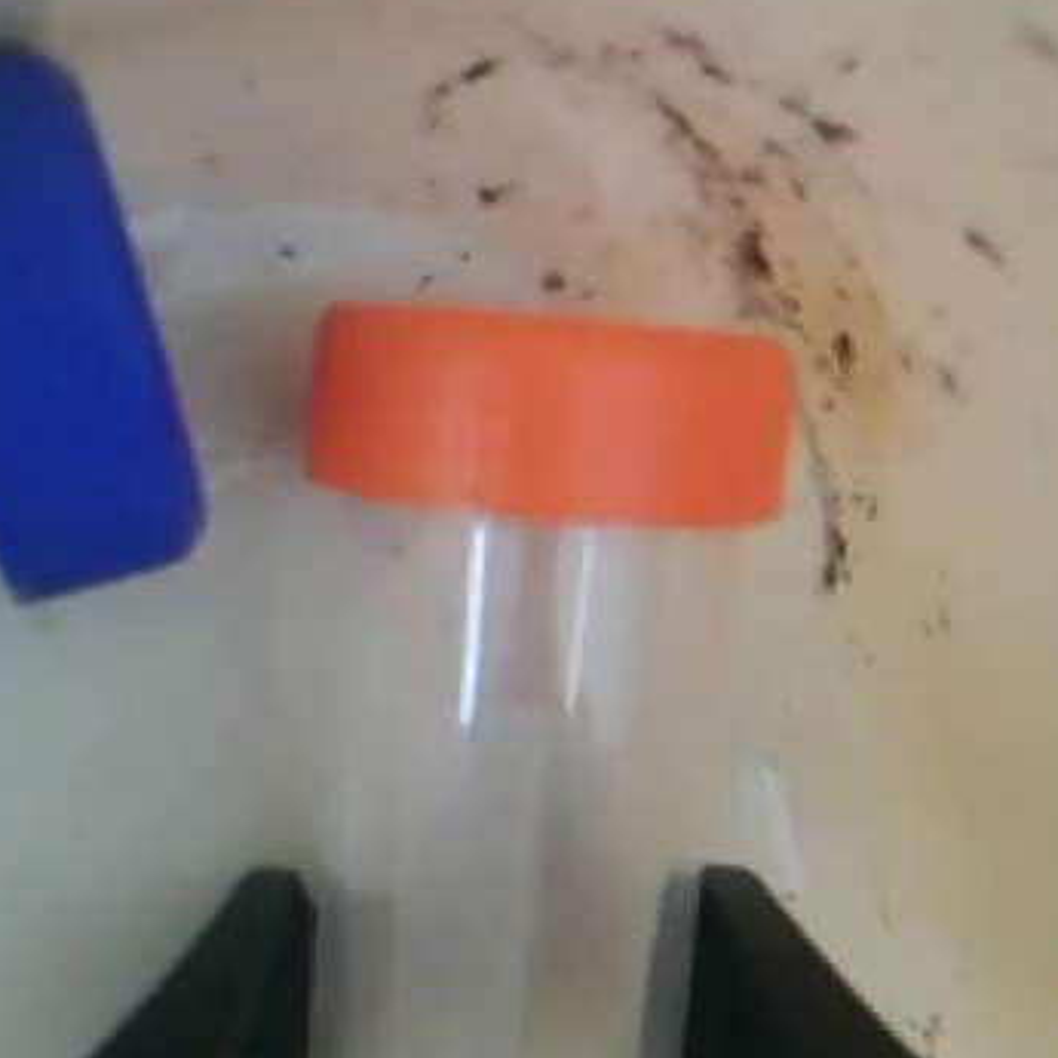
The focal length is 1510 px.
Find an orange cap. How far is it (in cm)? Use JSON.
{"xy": [532, 415], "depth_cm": 8.8}
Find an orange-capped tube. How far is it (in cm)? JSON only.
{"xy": [532, 504], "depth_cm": 8.9}
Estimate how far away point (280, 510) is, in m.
0.11
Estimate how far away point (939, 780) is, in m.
0.13
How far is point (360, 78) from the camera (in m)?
0.11
